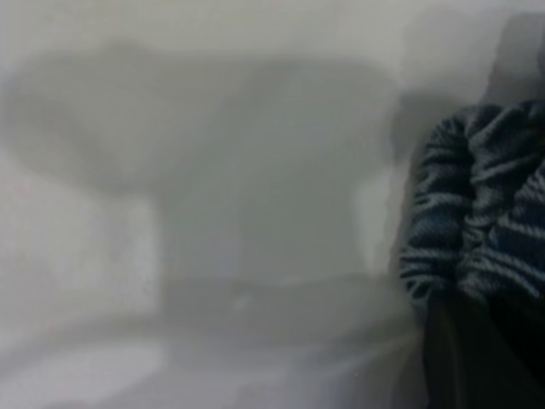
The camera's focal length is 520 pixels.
### Find the real distance, not the image one, between the surface at (497, 385) and the surface at (507, 392).
0.2 cm.

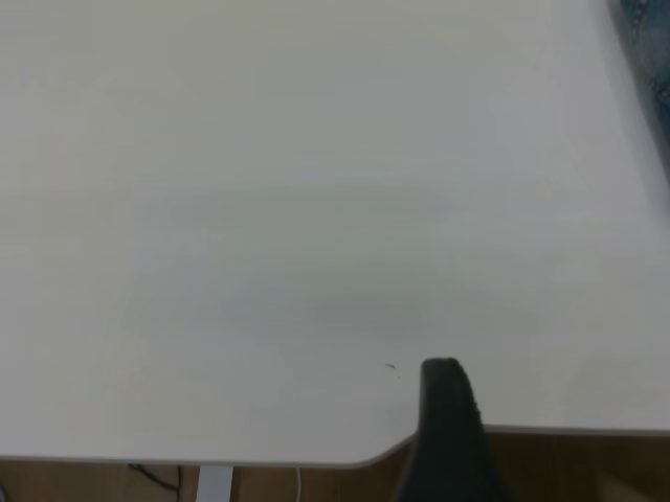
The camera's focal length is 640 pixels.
### Find the real distance, not the image one, between the surface at (205, 342) and the surface at (369, 413).
10.8 cm.

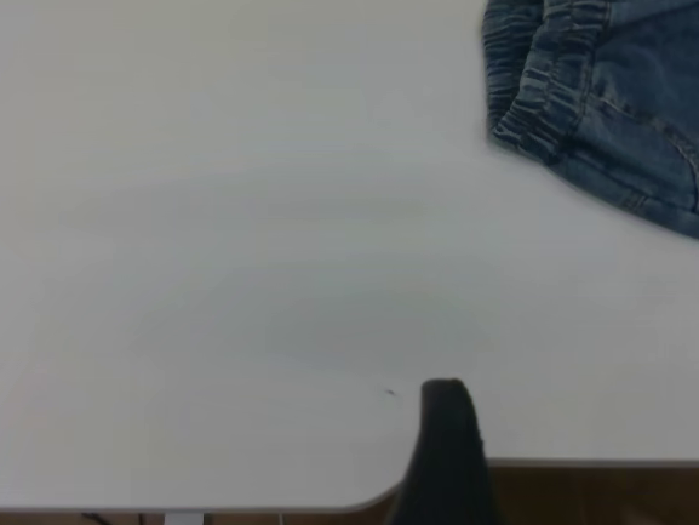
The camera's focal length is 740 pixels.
### Find the real distance, not the image one, between the surface at (53, 298) and the surface at (275, 167).
14.9 cm.

